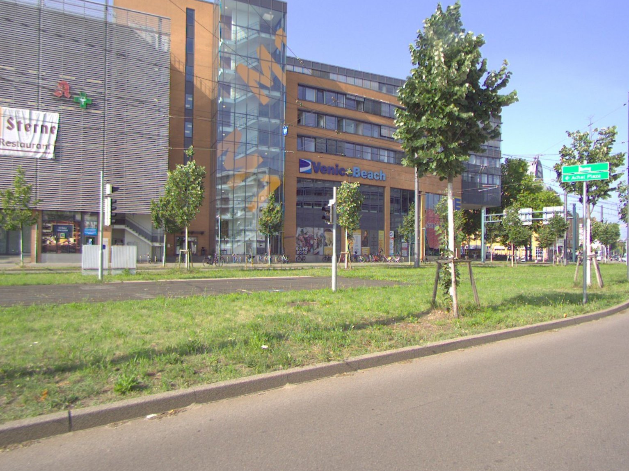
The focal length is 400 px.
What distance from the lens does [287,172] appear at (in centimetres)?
5104

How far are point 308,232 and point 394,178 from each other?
16.4 meters

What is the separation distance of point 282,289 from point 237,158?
34.1 m

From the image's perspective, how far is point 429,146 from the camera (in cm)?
795

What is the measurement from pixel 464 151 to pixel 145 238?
36.3m

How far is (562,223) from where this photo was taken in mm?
48010

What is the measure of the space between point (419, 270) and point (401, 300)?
17.5 metres

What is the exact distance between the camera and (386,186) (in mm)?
59082

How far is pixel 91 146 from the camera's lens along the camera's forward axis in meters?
36.2

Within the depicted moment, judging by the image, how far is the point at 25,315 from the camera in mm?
7729

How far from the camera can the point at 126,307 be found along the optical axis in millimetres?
8914

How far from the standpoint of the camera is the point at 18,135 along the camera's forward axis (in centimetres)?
3364

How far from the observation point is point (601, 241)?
65.0 m

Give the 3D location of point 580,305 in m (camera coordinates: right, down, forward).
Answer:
(6.13, 1.55, 9.73)

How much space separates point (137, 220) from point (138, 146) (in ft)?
23.7

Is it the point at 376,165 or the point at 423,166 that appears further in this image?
the point at 376,165

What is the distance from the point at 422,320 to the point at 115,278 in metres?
14.2

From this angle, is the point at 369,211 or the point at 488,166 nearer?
the point at 369,211

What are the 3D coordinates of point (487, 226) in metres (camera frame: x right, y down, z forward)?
(26.16, -1.26, 63.41)

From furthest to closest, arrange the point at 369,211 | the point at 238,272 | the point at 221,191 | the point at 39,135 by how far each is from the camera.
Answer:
1. the point at 369,211
2. the point at 221,191
3. the point at 39,135
4. the point at 238,272

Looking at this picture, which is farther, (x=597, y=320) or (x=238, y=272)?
(x=238, y=272)

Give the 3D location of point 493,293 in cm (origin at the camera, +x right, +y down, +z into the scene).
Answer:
(540, 168, 1262)

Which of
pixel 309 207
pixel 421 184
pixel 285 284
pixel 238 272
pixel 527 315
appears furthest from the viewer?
pixel 421 184
